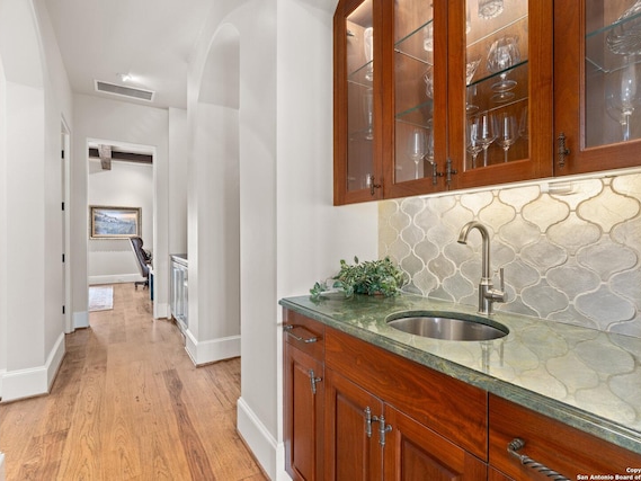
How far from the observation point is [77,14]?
2.97 m

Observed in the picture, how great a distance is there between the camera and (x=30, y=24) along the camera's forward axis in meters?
2.33

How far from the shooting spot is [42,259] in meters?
2.69

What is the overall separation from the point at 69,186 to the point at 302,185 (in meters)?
3.72

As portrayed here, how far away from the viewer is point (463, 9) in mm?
1185

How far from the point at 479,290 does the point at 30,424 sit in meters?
2.92

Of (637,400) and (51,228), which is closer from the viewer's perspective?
(637,400)

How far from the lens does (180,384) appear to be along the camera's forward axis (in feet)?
9.30

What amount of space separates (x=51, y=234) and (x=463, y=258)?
3.39 meters

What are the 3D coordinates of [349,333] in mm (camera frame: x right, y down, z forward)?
(103, 333, 1201)

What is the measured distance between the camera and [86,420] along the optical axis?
7.41 ft

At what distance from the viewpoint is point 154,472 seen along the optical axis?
178 centimetres

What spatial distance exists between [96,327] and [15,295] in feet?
7.08

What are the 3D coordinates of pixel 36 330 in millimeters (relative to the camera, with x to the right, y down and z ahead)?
(-2272, 721, 2639)

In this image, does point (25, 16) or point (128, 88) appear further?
point (128, 88)

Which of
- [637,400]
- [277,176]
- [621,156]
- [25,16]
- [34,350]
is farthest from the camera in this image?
[34,350]

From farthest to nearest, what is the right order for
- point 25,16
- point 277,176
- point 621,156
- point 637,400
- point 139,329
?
point 139,329, point 25,16, point 277,176, point 621,156, point 637,400

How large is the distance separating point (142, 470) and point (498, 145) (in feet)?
7.52

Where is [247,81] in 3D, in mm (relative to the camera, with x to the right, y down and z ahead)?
(-448, -969, 2041)

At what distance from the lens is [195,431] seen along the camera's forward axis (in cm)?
215

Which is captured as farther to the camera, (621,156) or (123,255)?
(123,255)

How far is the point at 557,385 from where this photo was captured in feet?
2.32

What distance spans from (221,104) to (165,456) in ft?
10.0
